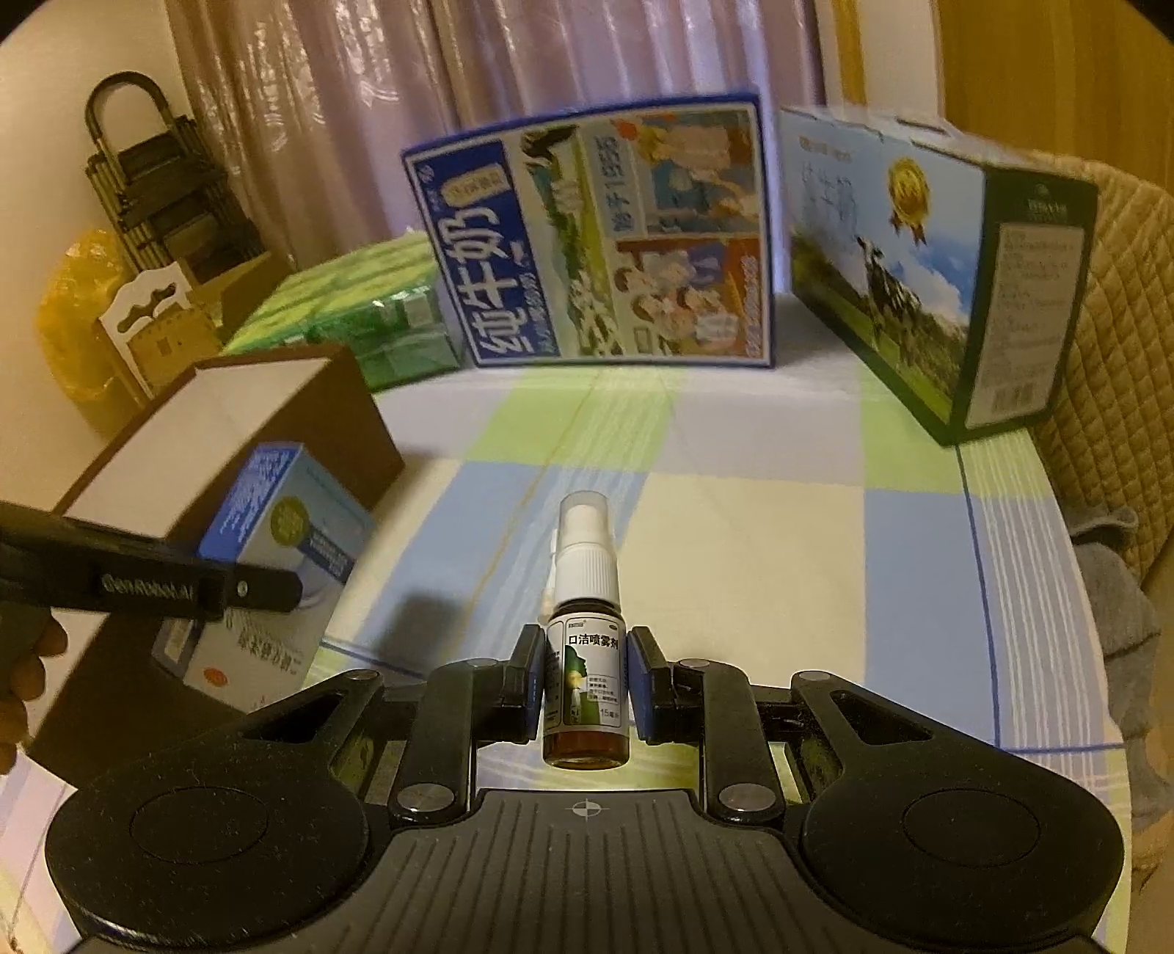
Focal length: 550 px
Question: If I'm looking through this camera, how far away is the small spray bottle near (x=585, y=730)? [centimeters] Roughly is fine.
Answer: 11

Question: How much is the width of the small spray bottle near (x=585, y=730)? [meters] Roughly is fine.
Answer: 0.02

